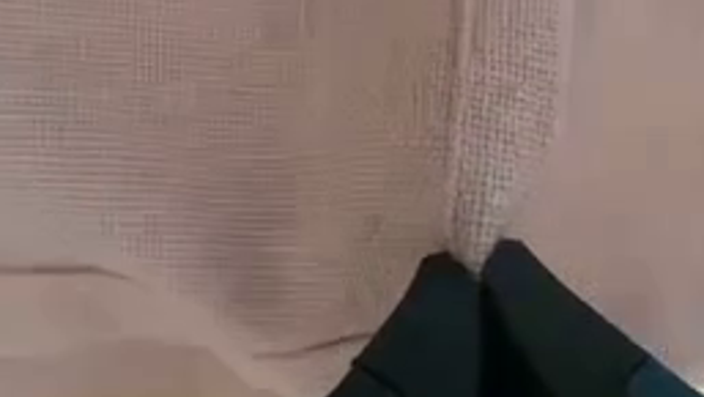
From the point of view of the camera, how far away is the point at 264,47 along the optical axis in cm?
13.4

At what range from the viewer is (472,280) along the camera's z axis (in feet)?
0.319

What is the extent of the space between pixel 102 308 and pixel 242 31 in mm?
50

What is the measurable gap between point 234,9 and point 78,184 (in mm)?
37

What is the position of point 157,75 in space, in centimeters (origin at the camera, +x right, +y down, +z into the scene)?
(-3.0, -1.9, 13.7)

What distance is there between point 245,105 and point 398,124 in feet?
0.081

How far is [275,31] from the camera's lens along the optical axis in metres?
0.133

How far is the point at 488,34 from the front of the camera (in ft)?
0.390

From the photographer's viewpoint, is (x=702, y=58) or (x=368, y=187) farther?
(x=702, y=58)

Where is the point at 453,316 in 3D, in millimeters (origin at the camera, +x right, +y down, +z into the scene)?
(10, 11, 86)

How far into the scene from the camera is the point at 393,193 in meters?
0.127

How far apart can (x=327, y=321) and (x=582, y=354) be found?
0.200 ft

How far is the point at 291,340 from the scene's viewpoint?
136 millimetres

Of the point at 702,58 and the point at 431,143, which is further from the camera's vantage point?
the point at 702,58

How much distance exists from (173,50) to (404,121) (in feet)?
0.124

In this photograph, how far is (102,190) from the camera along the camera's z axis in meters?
0.140

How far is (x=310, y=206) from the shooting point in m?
0.133

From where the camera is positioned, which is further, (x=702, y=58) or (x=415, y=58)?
(x=702, y=58)

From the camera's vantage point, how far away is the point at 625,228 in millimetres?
170

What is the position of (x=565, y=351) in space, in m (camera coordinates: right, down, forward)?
(0.019, 0.013, 0.078)
